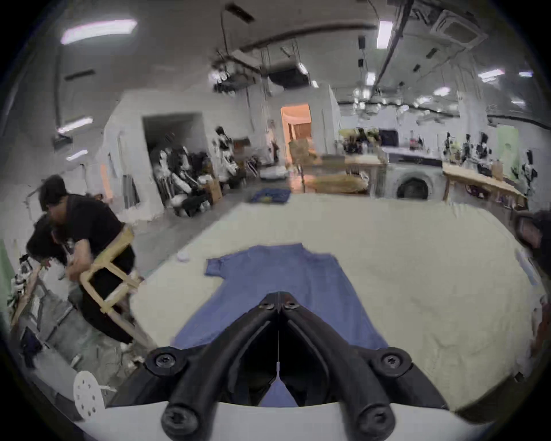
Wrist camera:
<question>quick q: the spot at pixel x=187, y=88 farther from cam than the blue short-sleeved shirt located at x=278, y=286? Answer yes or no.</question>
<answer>Yes.</answer>
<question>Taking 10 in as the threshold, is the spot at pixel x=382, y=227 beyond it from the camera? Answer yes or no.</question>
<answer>Yes.</answer>
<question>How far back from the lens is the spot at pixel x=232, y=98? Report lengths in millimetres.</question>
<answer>4649 mm.</answer>
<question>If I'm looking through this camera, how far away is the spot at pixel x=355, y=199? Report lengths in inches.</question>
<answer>37.3 in.</answer>
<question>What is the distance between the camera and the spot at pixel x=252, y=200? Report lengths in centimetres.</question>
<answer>103.9 cm.</answer>
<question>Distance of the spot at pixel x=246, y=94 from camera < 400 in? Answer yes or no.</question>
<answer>Yes.</answer>
